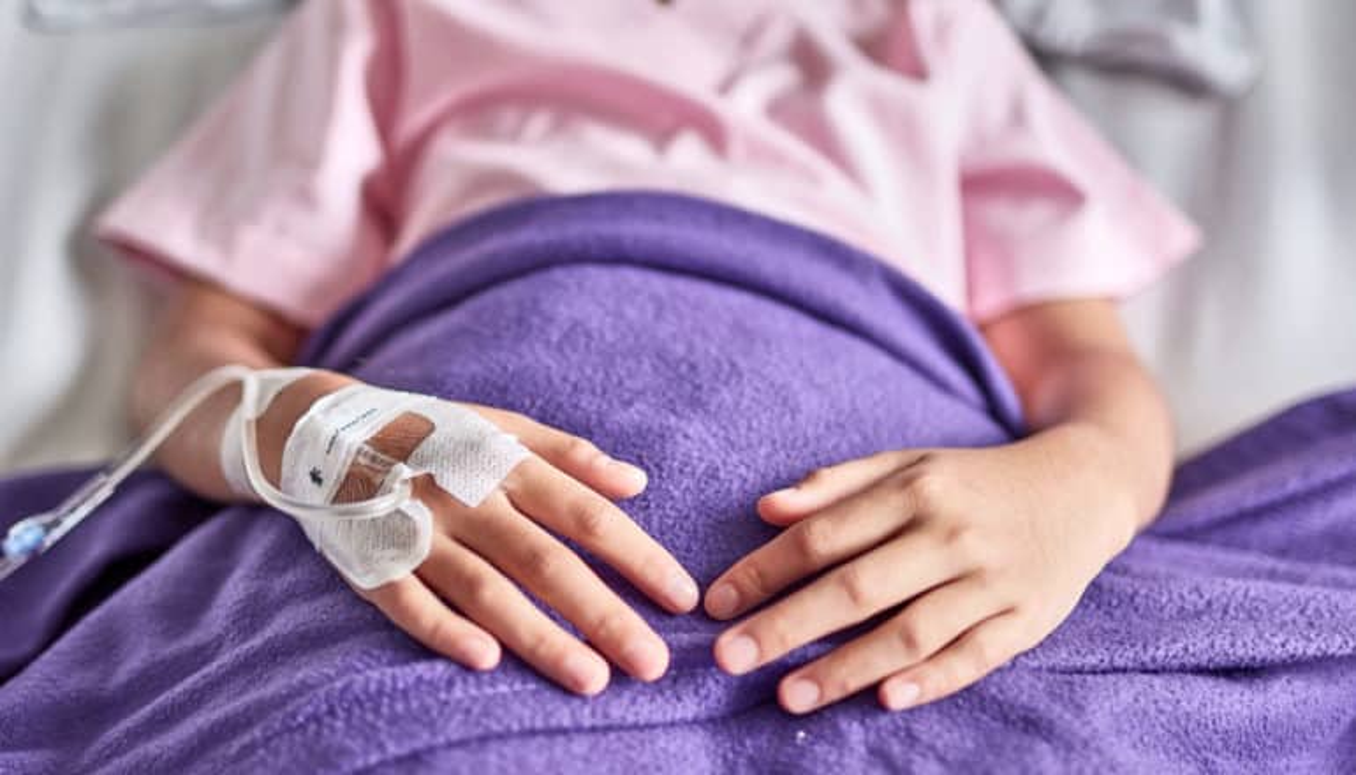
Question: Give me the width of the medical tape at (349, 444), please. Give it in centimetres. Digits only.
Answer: 6.1

